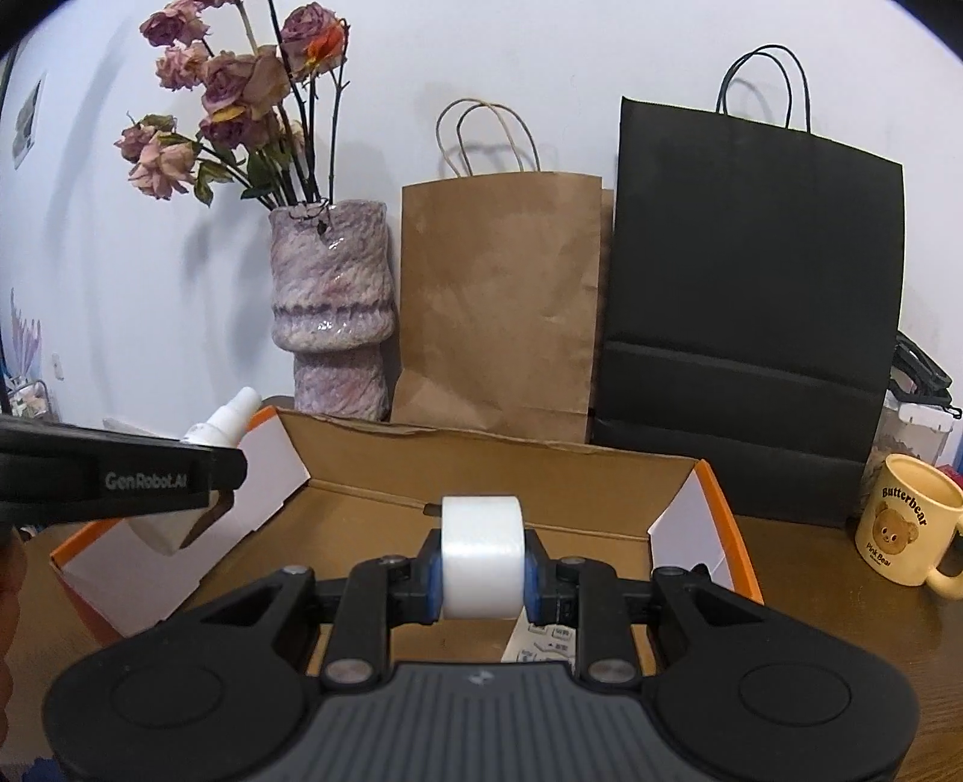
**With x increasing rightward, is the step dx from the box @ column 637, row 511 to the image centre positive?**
no

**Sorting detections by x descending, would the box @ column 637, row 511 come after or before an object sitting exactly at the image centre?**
before

